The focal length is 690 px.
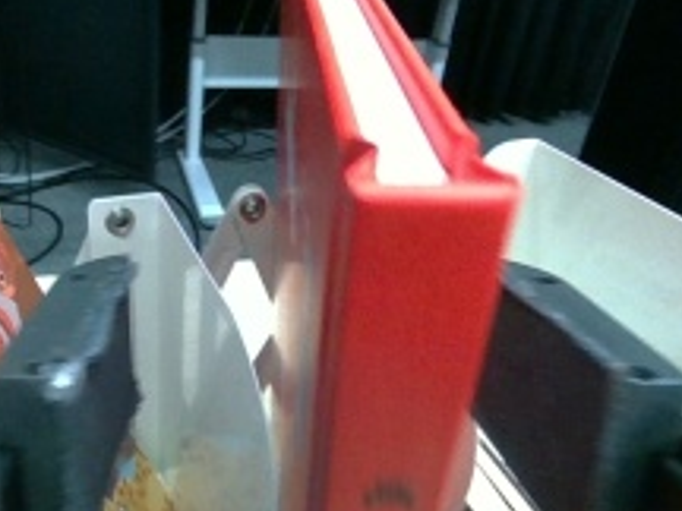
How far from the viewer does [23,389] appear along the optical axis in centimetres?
6.4

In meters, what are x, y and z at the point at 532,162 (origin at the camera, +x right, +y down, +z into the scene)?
(0.069, -0.034, 0.266)

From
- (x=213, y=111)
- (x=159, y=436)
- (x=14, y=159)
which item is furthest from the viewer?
(x=213, y=111)

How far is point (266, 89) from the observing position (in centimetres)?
247.5

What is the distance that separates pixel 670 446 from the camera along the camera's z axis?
0.245 ft

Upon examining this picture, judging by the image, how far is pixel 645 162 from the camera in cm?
177.1

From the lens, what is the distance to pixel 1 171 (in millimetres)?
1790

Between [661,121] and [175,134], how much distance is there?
1365mm

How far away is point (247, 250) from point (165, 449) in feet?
0.31

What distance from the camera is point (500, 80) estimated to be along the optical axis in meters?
2.71

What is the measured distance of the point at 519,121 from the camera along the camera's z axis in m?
2.84

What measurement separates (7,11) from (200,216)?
72.2cm

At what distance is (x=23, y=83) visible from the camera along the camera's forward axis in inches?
68.75

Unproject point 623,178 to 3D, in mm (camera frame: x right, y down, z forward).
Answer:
(675, -188, 1777)

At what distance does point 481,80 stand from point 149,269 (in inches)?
103.56

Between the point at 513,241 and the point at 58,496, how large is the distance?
238 millimetres

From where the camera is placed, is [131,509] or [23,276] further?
[131,509]

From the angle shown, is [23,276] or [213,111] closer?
[23,276]

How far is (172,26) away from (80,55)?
18.29 inches

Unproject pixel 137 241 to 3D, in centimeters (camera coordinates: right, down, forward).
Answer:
(-6.5, -0.5, 21.3)

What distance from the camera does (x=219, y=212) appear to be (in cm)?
183.5

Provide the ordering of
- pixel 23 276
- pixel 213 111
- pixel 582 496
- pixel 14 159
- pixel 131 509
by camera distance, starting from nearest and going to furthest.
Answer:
pixel 582 496 → pixel 23 276 → pixel 131 509 → pixel 14 159 → pixel 213 111

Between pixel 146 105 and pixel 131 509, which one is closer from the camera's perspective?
pixel 131 509
